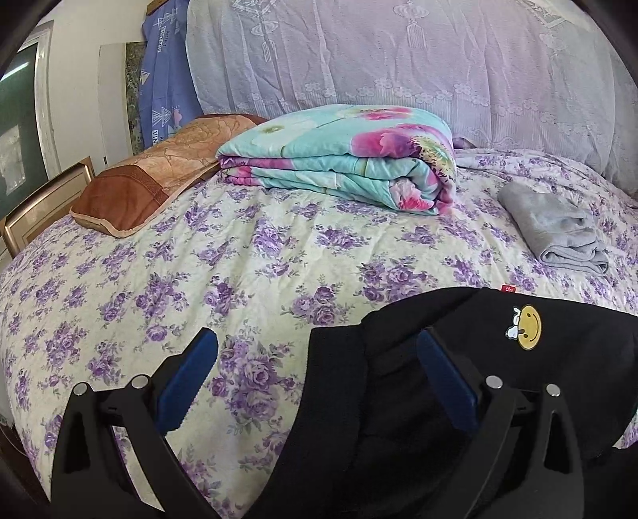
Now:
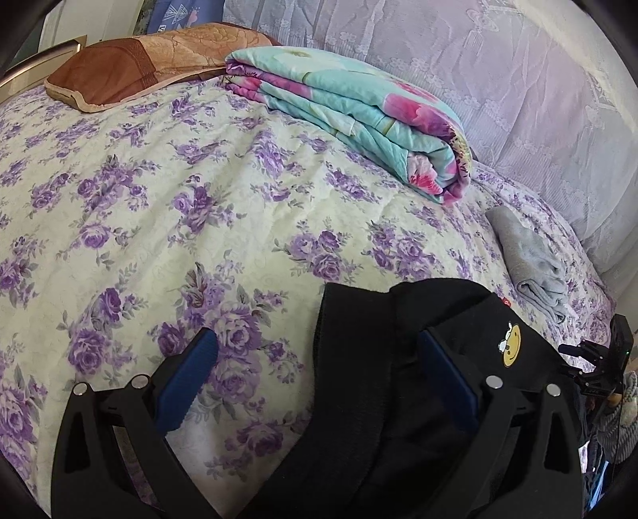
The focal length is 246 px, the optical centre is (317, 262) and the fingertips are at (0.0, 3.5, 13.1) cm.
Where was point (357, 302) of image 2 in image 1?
[334, 338]
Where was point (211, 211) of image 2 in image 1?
[231, 299]
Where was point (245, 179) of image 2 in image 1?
[249, 268]
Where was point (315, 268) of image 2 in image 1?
[314, 319]
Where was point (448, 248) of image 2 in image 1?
[443, 258]
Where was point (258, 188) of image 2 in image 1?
[261, 271]
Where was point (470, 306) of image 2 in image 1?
[448, 311]
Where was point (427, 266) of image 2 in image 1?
[418, 285]
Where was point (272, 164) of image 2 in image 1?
[271, 246]
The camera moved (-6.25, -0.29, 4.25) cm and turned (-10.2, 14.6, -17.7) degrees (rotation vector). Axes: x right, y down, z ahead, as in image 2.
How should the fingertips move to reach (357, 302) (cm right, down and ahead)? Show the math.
In image 1: (334, 338)
Lens distortion: small
Corrected for the turn = (334, 338) rotated by (10.2, -14.6, 17.7) degrees = (255, 286)
Parallax in x = 255 - 357 = -102 px
Pixels from centre = 255 - 317 = -62 px
Depth = (focal length * move right - pixels from centre * move ahead) / parallax = (246 * (-6.25) - (-62) * 4.25) / (-102) = (-1537.5 - (-263.5)) / (-102) = -1274 / (-102) = 12.5 cm
Right of the camera = (x - centre x) * depth / focal length = (357 - 317) * 12.5 / 246 = 2.0 cm
Down from the camera = (y - centre y) * depth / focal length = (302 - 262) * 12.5 / 246 = 2.0 cm
Offset = (right, down, depth) - fingertips = (2.0, 2.0, 12.5) - (0.0, 3.5, 13.1) = (2.0, -1.5, -0.6) cm
Between the fingers? maybe
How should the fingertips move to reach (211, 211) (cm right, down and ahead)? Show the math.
In image 1: (231, 299)
Lens distortion: small
Corrected for the turn = (231, 299) rotated by (10.2, -14.6, 17.7) degrees = (151, 215)
Parallax in x = 151 - 211 = -60 px
Pixels from centre = 151 - 317 = -166 px
Depth = (focal length * move right - pixels from centre * move ahead) / parallax = (246 * (-6.25) - (-166) * 4.25) / (-60) = (-1537.5 - (-705.5)) / (-60) = -832 / (-60) = 13.9 cm
Right of the camera ≈ -6.5 cm
Down from the camera ≈ -3.1 cm
Offset = (right, down, depth) - fingertips = (-6.5, -3.1, 13.9) - (0.0, 3.5, 13.1) = (-6.5, -6.6, 0.8) cm
Between the fingers? no
